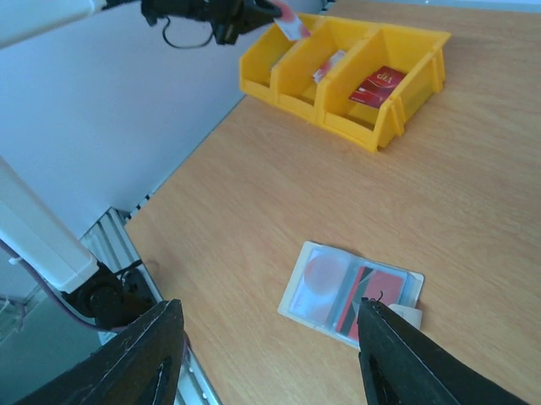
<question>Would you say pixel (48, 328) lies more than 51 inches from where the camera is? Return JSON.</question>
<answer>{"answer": false}</answer>
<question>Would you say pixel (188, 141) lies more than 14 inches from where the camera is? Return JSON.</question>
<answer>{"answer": true}</answer>
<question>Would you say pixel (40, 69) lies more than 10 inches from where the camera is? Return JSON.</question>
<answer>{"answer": true}</answer>
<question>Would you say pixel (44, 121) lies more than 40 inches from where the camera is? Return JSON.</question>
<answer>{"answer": false}</answer>
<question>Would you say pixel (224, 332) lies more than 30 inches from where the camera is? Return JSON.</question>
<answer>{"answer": false}</answer>
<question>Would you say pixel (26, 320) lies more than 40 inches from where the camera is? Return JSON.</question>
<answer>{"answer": false}</answer>
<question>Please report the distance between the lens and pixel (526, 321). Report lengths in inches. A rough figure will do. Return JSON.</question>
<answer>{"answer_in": 12}</answer>
